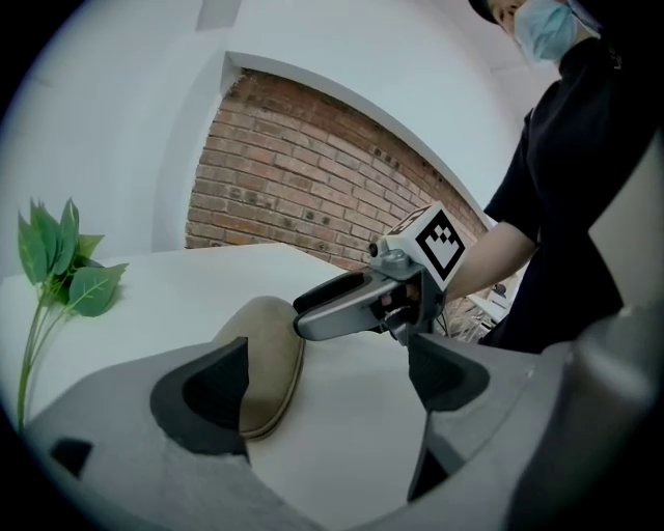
- Compared with the spot at pixel (360, 276), is the spot at pixel (470, 241) farther from the camera?
= yes
- Please report the distance between the lens and the spot at pixel (449, 155). (Unit: cm) Number only.
= 62.9
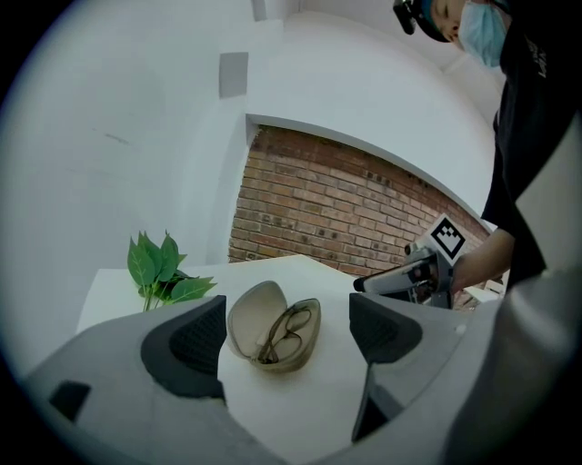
- Compared with the spot at pixel (409, 246), is the spot at pixel (343, 278) farther from the camera?
= yes
- Please report the distance between the lens and the spot at pixel (254, 122). (Unit: cm) Number only.
= 62.3
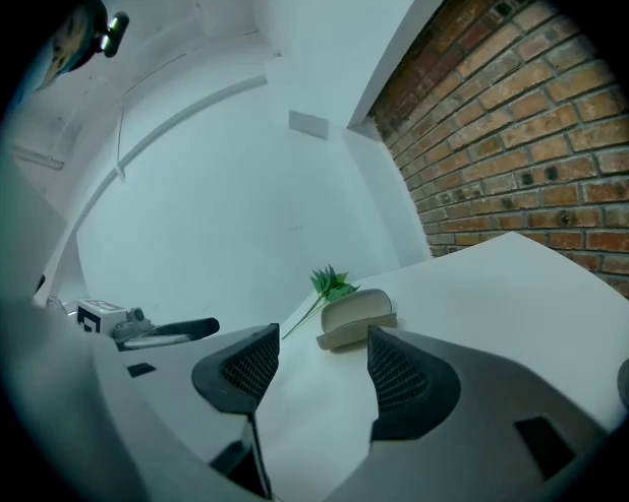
- Please report the distance between the lens and the spot at pixel (277, 278). (Unit: cm) Number only.
= 77.2
